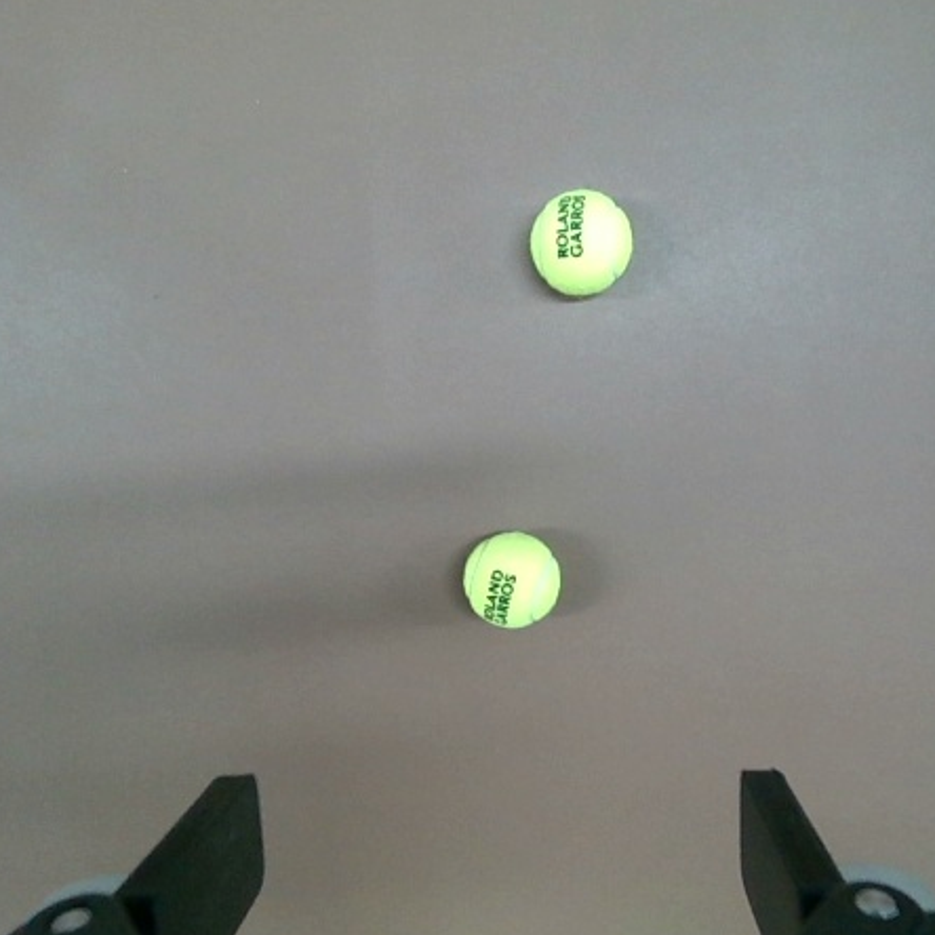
From this photo, how wide is the yellow-green tennis ball at <580, 232>? Reply in plain English.
Answer:
Roughly 6.6 centimetres.
What is the depth value of the yellow-green tennis ball at <580, 232>? Reply in plain English.
Answer:
That's 52.0 centimetres.
